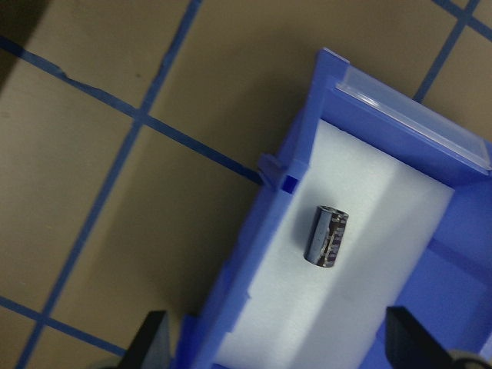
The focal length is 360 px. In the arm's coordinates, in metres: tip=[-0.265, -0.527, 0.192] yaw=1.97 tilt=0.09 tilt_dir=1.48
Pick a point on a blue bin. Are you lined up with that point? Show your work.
Blue bin: at (254, 254)
Where the gripper would land: (255, 252)
Offset right in the picture: about -0.001 m
Offset up in the picture: about -0.002 m
Picture right, in the arm's axes = (cos(yaw), sin(yaw)) = (cos(1.97), sin(1.97)) = (-0.389, 0.921)
Picture up, in the arm's axes = (-sin(yaw), cos(yaw)) = (-0.921, -0.389)
Move = offset right * picture right + offset up * picture up = -0.001 * (-0.389, 0.921) + (-0.002) * (-0.921, -0.389) = (0.002, 0.000) m
New position = tip + move = (-0.265, -0.527) + (0.002, 0.000) = (-0.263, -0.527) m
Length of the move = sqrt(0.002^2 + 0.000^2) = 0.002 m
Lined up (within 0.02 m)? 0.002 < 0.02, so yes
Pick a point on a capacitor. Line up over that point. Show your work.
Capacitor: at (327, 236)
Where the gripper would land: (255, 252)
Offset right in the picture: about 0.078 m
Offset up in the picture: about -0.018 m (as if seen from straight overhead; perspective puts the point's pixel above the landing spot)
Picture right, in the arm's axes = (cos(yaw), sin(yaw)) = (cos(1.97), sin(1.97)) = (-0.389, 0.921)
Picture up, in the arm's axes = (-sin(yaw), cos(yaw)) = (-0.921, -0.389)
Move = offset right * picture right + offset up * picture up = 0.078 * (-0.389, 0.921) + (-0.018) * (-0.921, -0.389) = (-0.014, 0.079) m
New position = tip + move = (-0.265, -0.527) + (-0.014, 0.079) = (-0.279, -0.448) m
Length of the move = sqrt((-0.014)^2 + 0.079^2) = 0.080 m
Lined up before moving (within 0.02 m)? 0.080 >= 0.02, so no
